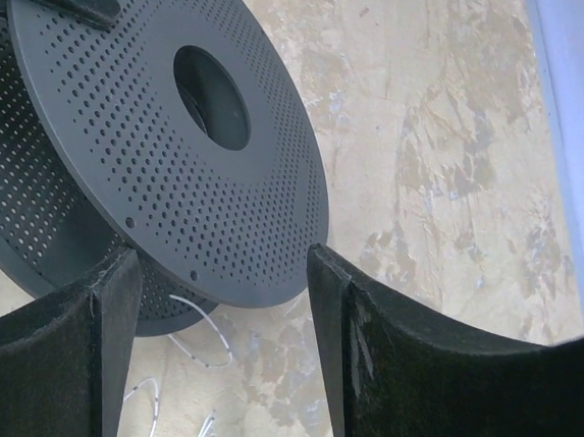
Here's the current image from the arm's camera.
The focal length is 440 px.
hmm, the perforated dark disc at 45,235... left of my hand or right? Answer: Left.
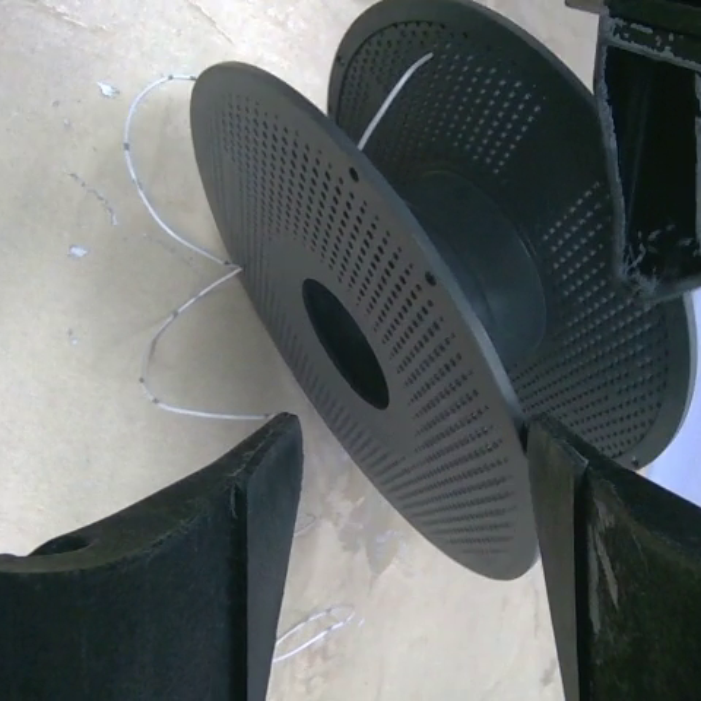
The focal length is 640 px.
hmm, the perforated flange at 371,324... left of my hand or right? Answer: Left.
